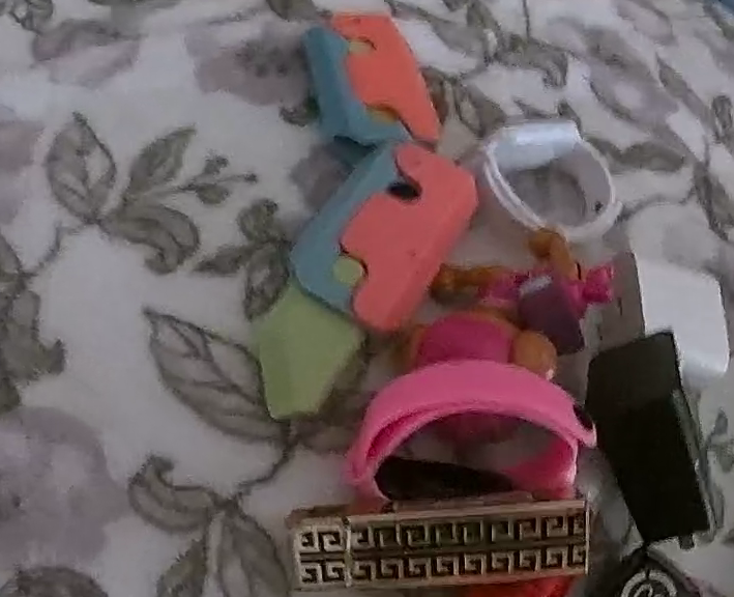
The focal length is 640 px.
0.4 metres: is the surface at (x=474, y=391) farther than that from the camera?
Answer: No
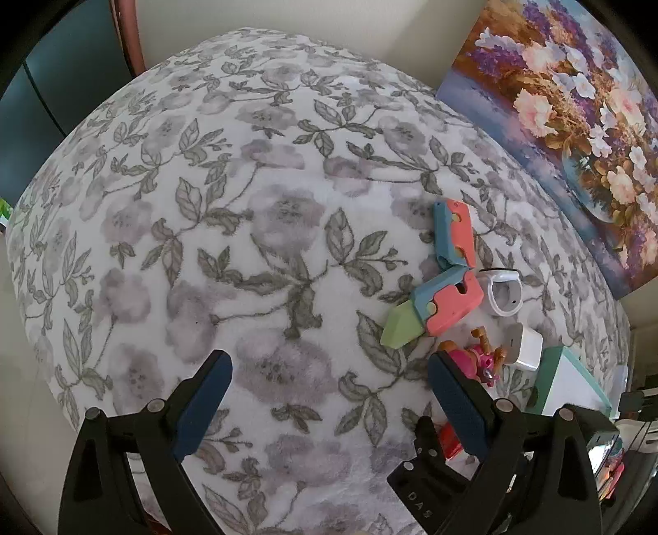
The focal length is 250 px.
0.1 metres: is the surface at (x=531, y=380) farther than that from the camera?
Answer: Yes
